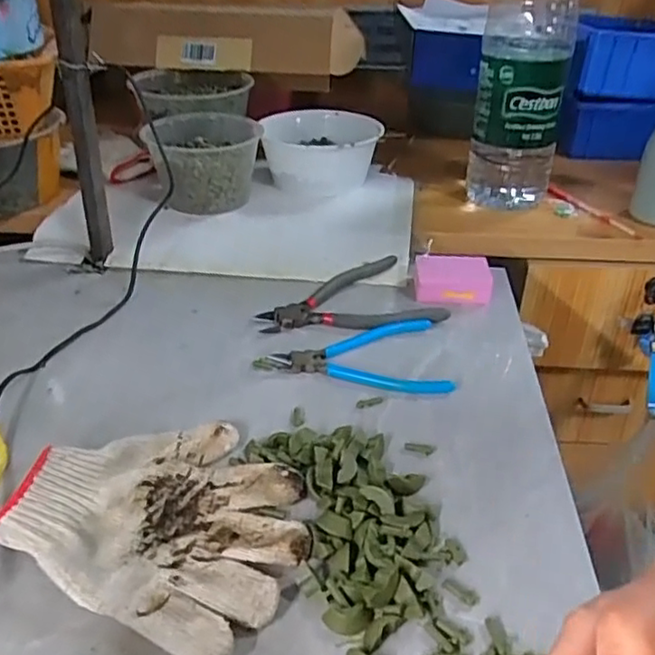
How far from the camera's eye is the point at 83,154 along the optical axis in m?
0.66

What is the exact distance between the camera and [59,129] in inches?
31.76

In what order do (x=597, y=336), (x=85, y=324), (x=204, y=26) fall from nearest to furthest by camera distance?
(x=85, y=324) → (x=597, y=336) → (x=204, y=26)

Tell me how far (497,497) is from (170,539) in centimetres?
21.3

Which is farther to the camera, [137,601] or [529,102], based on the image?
[529,102]

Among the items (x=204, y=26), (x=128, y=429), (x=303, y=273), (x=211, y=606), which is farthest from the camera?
(x=204, y=26)

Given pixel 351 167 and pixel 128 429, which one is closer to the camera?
pixel 128 429

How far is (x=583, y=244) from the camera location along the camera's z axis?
73.7 centimetres

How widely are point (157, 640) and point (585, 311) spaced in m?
0.62

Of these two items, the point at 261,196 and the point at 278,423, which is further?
the point at 261,196

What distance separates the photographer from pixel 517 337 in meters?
0.57

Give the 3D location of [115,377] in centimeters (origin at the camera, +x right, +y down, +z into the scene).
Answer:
(-17.8, 4.2, 53.0)

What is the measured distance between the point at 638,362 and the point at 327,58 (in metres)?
0.68

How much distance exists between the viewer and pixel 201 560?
373 mm

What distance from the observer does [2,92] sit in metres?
0.70

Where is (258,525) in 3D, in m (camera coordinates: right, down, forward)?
(-0.043, 0.124, 0.395)

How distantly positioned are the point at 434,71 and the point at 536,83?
23.9 cm

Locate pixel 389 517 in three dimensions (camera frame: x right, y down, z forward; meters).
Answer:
(0.039, 0.118, 0.393)

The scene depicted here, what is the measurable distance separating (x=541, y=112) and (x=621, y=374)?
358mm

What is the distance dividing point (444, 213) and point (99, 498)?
54.5cm

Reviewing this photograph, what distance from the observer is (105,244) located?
2.328 feet

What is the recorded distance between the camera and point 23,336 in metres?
0.59

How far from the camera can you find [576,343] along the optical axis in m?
0.80
